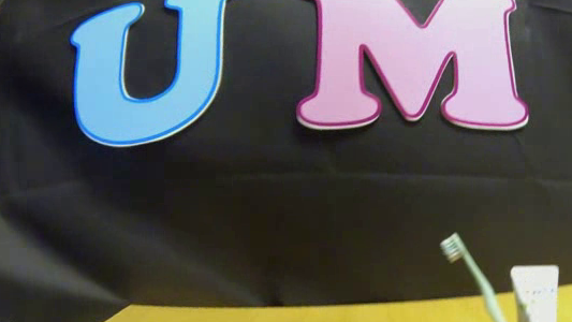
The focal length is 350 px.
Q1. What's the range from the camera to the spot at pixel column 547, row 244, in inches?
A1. Roughly 18.2 in.

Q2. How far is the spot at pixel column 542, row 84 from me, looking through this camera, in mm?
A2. That's 451 mm.

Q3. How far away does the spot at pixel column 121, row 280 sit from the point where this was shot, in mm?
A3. That's 612 mm.

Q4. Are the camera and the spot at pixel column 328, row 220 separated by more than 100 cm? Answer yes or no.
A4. no

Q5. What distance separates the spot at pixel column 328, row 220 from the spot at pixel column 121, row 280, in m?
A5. Around 0.448 m.

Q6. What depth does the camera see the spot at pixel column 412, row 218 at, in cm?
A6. It's 50.2 cm away.

